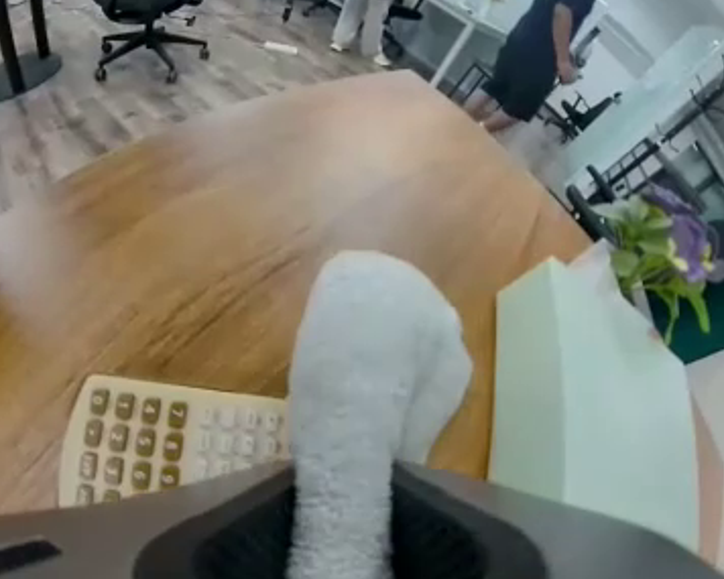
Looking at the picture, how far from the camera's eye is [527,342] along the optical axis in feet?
0.625

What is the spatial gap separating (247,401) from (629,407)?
0.248 meters

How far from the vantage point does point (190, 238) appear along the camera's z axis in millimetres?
160

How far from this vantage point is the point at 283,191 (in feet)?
0.661

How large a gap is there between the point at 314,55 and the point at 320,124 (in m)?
2.275

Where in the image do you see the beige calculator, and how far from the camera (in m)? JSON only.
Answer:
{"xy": [165, 443], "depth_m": 0.108}

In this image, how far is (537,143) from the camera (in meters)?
3.226

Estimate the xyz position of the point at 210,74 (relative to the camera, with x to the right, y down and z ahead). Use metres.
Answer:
(-0.809, -1.181, 1.384)

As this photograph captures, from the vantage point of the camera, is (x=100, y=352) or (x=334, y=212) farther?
(x=334, y=212)

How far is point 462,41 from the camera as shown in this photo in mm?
1890

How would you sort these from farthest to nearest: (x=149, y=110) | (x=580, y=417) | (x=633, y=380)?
(x=149, y=110)
(x=633, y=380)
(x=580, y=417)

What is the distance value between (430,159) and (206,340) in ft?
0.871

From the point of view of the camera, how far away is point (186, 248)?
0.513 ft

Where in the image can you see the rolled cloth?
[356, 439]

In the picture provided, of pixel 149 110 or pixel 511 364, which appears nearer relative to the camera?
pixel 511 364

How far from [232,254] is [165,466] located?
0.373 feet

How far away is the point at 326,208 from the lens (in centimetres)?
21.1

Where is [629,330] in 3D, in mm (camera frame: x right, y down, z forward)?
(226, 32, 212)

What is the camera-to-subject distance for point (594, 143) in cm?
285.7
